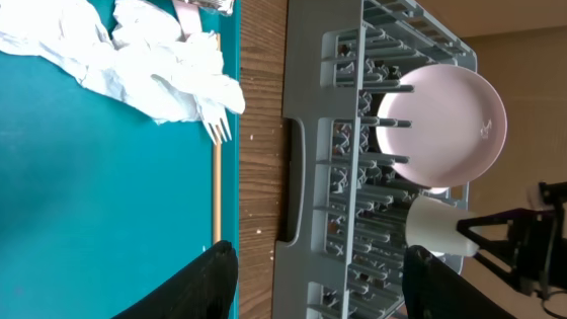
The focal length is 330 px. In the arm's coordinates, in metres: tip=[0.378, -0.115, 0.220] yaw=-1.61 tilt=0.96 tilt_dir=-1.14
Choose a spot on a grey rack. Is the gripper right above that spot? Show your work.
Grey rack: at (330, 65)
Spot straight below the gripper: (71, 172)
Offset right in the picture ≈ 0.227 m
Offset up in the picture ≈ 0.097 m
Picture right, in the arm's axes = (cos(yaw), sin(yaw)) = (cos(-1.61), sin(-1.61)) = (-0.039, -0.999)
Picture up, in the arm's axes = (-sin(yaw), cos(yaw)) = (0.999, -0.039)
Move = offset right · picture right + offset up · picture up = 0.227 · (-0.039, -0.999) + 0.097 · (0.999, -0.039) = (0.088, -0.231) m
Target = tip + move = (0.378, -0.115) + (0.088, -0.231) = (0.466, -0.346) m
Length of the move = √(0.088² + (-0.231)²) = 0.247 m
Lined up (within 0.02 m)? 0.247 ≥ 0.02, so no
